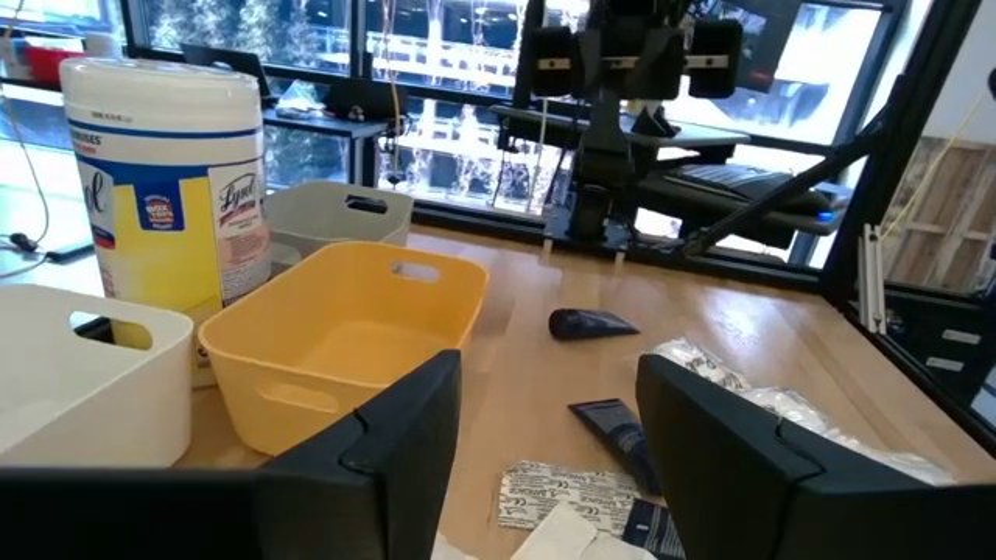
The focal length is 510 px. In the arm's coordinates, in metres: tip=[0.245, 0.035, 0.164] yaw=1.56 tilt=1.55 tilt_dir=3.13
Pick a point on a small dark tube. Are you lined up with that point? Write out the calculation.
Small dark tube: at (607, 417)
Where the gripper would land if lowered straight down: below the picture
Offset right in the picture ≈ 0.093 m
Offset up in the picture ≈ 0.220 m
Picture right, in the arm's axes = (cos(yaw), sin(yaw)) = (cos(1.56), sin(1.56)) = (0.011, 1.000)
Picture up, in the arm's axes = (-sin(yaw), cos(yaw)) = (-1.000, 0.011)
Move = offset right × picture right + offset up × picture up = 0.093 × (0.011, 1.000) + 0.220 × (-1.000, 0.011) = (-0.219, 0.095) m
New position = tip + move = (0.245, 0.035) + (-0.219, 0.095) = (0.026, 0.130) m
Distance to move = √((-0.219)² + 0.095²) = 0.239 m
Lined up (within 0.02 m)? 0.239 ≥ 0.02, so no
